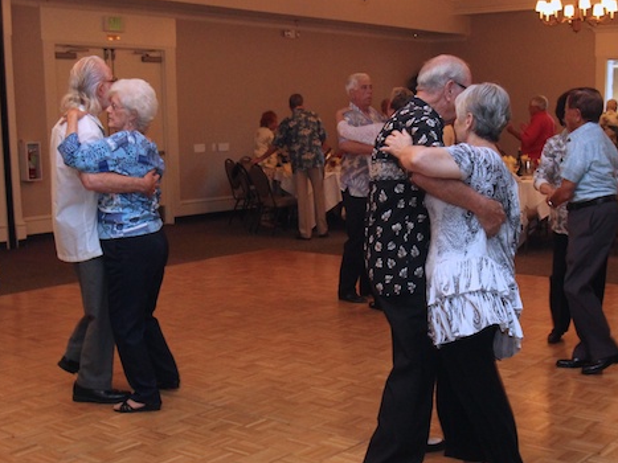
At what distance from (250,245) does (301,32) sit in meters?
4.89

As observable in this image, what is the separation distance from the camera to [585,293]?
17.3ft

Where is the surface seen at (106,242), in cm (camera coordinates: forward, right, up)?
(454, -96, -6)

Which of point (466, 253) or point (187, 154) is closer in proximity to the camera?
point (466, 253)

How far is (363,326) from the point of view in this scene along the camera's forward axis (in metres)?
6.62

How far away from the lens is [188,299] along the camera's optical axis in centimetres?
769

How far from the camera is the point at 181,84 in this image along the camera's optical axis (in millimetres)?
12911

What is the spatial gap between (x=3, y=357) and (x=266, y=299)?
2.35 m

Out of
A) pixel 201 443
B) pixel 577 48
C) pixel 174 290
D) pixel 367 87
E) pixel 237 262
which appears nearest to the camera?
pixel 201 443

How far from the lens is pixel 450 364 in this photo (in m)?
3.30

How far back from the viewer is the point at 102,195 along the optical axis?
4526 mm

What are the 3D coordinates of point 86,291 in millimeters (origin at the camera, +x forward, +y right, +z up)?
(4689, -1087, -297)

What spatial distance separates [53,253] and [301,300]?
3840 mm

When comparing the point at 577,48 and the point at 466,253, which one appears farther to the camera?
the point at 577,48

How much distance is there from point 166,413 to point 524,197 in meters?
5.81

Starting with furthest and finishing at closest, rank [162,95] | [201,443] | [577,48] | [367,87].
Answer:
[577,48]
[162,95]
[367,87]
[201,443]

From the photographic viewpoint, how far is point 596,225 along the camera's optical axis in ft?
17.0

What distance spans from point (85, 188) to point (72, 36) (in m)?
7.60

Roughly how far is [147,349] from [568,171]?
245 cm

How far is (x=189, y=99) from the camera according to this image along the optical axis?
13.0 meters

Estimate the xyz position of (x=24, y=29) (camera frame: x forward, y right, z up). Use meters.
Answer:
(11.12, -3.25, 2.31)

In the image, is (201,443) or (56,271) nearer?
(201,443)

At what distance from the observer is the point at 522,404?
4775mm
